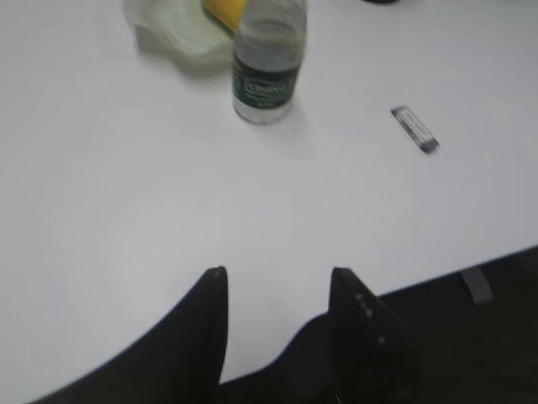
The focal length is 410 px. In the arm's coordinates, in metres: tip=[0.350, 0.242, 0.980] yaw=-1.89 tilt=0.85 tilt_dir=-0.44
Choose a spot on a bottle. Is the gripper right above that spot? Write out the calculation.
Bottle: pixel (270, 44)
Spot straight below the gripper: (233, 361)
Gap right in the picture: about 0.012 m
Gap up in the picture: about 0.227 m
Picture right, in the arm's axes = (cos(yaw), sin(yaw)) = (cos(-1.89), sin(-1.89)) = (-0.314, -0.949)
Picture up, in the arm's axes = (-sin(yaw), cos(yaw)) = (0.949, -0.314)
Move = gap right * picture right + gap up * picture up = 0.012 * (-0.314, -0.949) + 0.227 * (0.949, -0.314) = (0.212, -0.083) m
Target = tip + move = (0.350, 0.242) + (0.212, -0.083) = (0.562, 0.159) m
Length of the move = sqrt(0.212^2 + (-0.083)^2) = 0.228 m
Lined up (within 0.02 m)? 0.228 >= 0.02, so no
